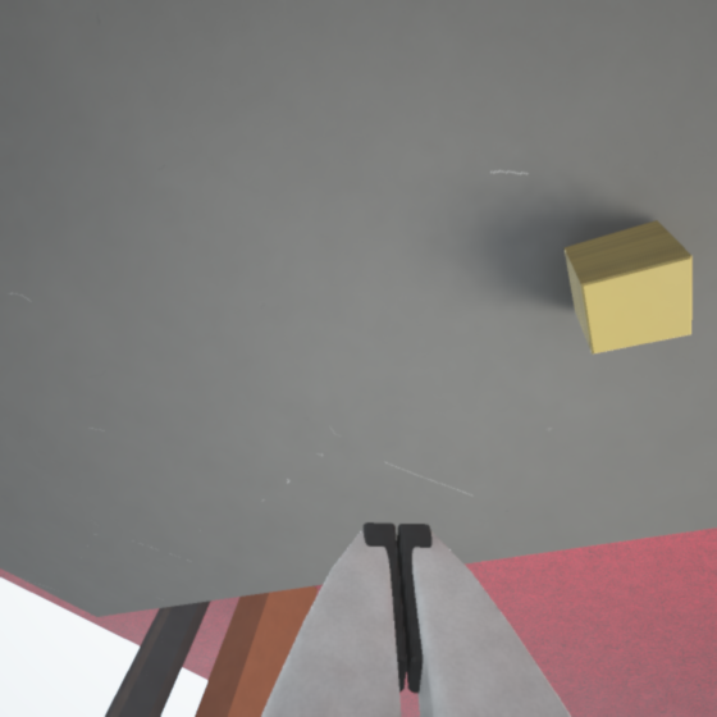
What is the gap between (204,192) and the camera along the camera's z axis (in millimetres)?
193

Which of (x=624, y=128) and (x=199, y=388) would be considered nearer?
(x=624, y=128)

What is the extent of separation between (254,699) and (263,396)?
2.09 metres

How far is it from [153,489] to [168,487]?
0.067 feet

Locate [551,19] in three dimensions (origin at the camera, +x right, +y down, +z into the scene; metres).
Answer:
(0.062, -0.109, 0.134)

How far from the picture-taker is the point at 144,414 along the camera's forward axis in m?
0.31

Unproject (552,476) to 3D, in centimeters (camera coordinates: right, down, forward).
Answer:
(12.6, 7.7, 27.0)

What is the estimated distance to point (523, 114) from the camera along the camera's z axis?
15.1cm

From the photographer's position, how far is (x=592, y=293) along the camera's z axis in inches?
6.04

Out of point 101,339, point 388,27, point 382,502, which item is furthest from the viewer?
point 382,502

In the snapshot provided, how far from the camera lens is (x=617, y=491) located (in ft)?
0.87

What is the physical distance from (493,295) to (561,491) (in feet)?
0.52

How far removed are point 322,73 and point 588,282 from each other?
12.5 centimetres

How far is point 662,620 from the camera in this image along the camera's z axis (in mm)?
1778

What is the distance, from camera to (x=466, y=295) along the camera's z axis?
201 millimetres

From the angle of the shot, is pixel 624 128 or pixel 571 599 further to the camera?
pixel 571 599

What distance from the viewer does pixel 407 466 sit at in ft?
0.95
